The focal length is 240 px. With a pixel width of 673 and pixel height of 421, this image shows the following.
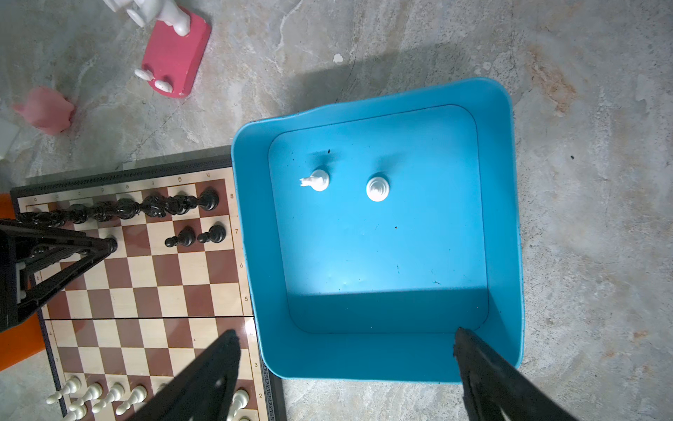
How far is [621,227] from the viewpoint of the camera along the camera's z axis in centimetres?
18.5

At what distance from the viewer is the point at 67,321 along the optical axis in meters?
0.270

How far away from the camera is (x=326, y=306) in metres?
0.230

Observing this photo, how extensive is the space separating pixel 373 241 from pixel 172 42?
254 mm

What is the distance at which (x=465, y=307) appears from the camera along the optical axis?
0.207 meters

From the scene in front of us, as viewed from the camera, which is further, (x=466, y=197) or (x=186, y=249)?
(x=186, y=249)

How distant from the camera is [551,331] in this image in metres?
0.201

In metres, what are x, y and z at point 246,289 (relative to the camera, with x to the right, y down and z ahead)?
(-0.095, 0.074, 0.227)

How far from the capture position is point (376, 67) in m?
0.204

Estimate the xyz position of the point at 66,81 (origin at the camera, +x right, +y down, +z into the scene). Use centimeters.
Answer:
(-30.3, -12.8, 25.7)

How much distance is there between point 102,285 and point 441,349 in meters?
0.348

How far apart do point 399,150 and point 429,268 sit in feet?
0.327

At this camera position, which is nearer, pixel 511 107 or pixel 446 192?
pixel 511 107

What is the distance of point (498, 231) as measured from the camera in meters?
0.171

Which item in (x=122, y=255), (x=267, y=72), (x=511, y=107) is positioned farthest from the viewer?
(x=122, y=255)

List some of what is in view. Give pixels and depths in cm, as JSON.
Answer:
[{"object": "blue tray", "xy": [502, 218], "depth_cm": 16.3}]

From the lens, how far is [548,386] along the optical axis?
0.206 meters

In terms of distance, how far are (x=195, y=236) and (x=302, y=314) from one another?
127mm
